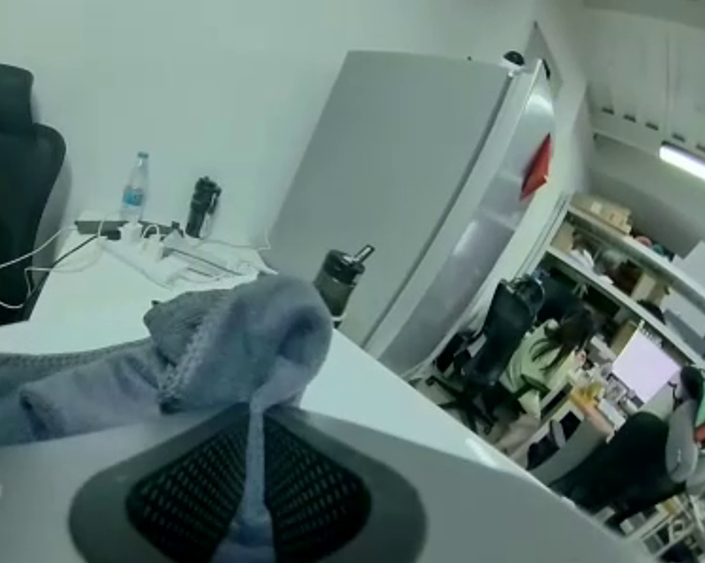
What's the depth to the cloth at <210, 342> in cm? ~10.5 cm
Would you say pixel <439, 231> lies more than 110 cm from where the camera is? no
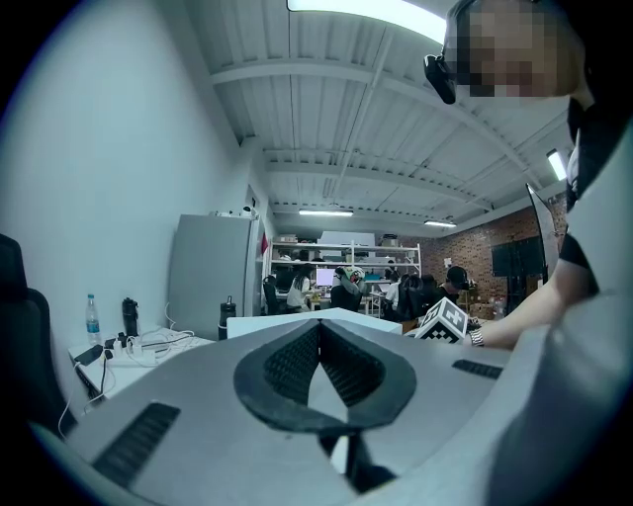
What's the depth to pixel <344, 264> in cm? ~341.4 cm
Would you say pixel <392, 201> lies more than 200 cm from where the camera is? yes
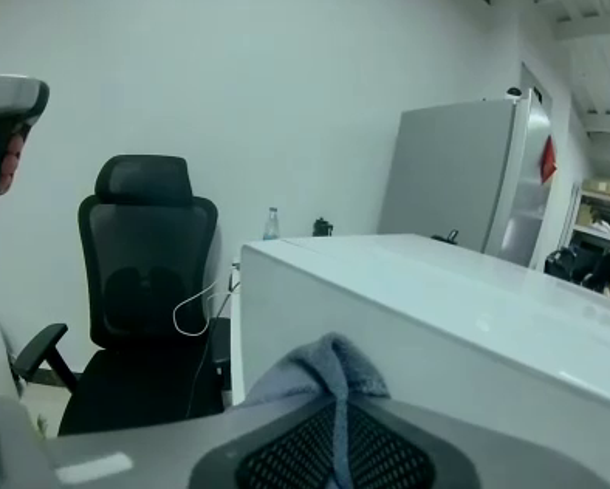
What's the depth to the cloth at <316, 369> in cm? ~10.7 cm
Would you say pixel <308, 85> lies more than 120 cm from where the camera is? no
